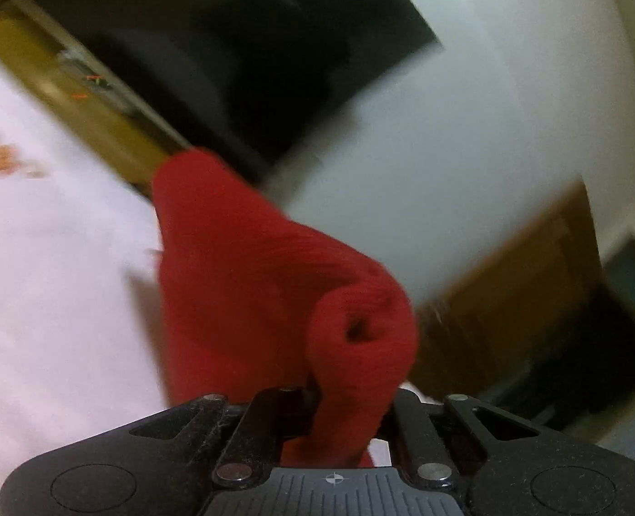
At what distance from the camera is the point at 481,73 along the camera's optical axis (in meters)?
1.030

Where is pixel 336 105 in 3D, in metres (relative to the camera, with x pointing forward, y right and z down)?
(0.784, 0.042, -0.378)

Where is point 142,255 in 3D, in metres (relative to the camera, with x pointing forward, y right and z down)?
(0.320, -0.180, -0.007)

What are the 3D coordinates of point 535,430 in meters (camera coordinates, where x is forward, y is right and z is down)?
(0.065, 0.055, 0.042)

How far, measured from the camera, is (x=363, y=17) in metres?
0.670

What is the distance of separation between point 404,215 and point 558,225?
2.542ft

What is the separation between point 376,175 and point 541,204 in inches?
34.24

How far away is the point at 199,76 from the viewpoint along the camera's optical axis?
681 mm

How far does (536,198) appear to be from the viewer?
1348mm

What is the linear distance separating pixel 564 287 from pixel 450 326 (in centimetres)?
73.5

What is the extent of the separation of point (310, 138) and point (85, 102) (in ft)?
1.862

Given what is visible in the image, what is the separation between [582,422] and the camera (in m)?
2.201

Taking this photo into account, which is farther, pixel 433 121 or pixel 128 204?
pixel 433 121

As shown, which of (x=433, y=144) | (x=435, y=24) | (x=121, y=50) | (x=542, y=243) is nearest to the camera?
(x=121, y=50)

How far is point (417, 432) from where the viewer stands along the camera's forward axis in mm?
73

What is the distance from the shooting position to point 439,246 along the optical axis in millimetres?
1405

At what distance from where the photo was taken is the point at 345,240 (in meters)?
1.305

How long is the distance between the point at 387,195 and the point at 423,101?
381mm

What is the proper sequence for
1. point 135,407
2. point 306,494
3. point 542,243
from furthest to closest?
point 542,243
point 135,407
point 306,494

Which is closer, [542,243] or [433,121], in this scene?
[433,121]

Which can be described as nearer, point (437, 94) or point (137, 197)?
point (137, 197)

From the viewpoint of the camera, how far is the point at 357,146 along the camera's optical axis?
1.122 metres

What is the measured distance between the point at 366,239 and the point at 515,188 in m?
0.721
